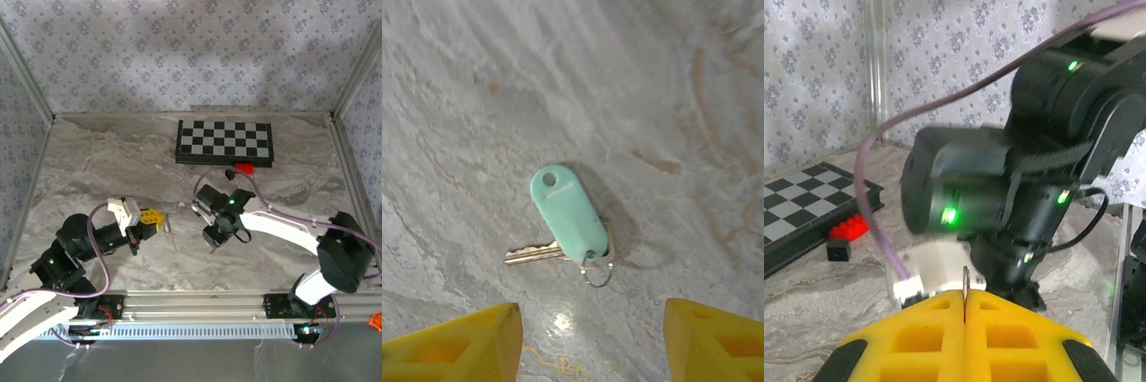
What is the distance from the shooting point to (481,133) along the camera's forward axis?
0.142 m

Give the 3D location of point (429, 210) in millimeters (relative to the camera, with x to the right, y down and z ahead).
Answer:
(-65, 9, 152)

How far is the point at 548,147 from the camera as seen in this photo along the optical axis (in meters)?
0.143

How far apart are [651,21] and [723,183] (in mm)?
77

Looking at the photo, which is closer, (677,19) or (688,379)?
(688,379)

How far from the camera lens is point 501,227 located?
15.3cm

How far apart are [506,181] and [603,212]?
0.153 feet

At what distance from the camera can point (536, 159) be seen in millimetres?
145

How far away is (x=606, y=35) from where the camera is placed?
0.131 m

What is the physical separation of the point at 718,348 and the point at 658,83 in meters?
0.106

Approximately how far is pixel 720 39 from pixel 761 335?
11.5 centimetres

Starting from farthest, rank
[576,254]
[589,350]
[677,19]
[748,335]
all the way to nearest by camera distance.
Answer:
[589,350], [576,254], [677,19], [748,335]

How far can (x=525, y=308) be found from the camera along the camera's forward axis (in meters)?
0.165

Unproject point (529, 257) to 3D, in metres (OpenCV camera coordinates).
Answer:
(-0.021, 0.032, 0.156)

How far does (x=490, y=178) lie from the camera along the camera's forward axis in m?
0.147

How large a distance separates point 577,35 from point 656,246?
0.329ft

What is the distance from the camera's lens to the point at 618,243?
0.155 metres

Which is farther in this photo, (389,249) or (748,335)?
(389,249)

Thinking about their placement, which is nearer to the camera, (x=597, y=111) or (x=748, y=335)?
(x=748, y=335)

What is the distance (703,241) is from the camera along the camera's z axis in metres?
0.154

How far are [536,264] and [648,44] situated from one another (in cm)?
11.0

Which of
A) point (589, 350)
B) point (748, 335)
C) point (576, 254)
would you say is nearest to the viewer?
point (748, 335)

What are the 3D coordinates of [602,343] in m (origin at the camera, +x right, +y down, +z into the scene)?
(0.016, 0.080, 0.170)
